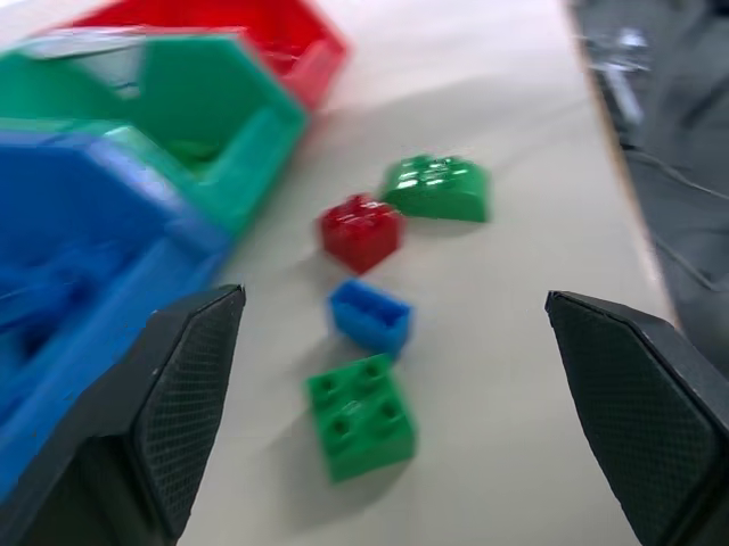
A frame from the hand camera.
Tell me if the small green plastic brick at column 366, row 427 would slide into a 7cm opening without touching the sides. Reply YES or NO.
YES

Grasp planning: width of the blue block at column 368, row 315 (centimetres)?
2.4

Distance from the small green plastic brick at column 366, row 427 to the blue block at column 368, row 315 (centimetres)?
5.0

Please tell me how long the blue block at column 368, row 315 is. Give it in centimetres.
3.6

